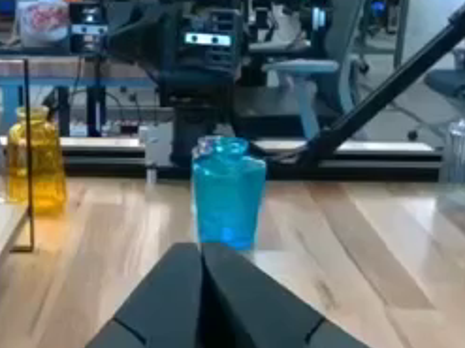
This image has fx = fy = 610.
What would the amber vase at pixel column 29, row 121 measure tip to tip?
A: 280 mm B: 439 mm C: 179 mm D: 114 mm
D
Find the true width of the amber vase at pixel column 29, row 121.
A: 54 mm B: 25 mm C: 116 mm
A
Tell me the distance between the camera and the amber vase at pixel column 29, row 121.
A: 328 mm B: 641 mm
B
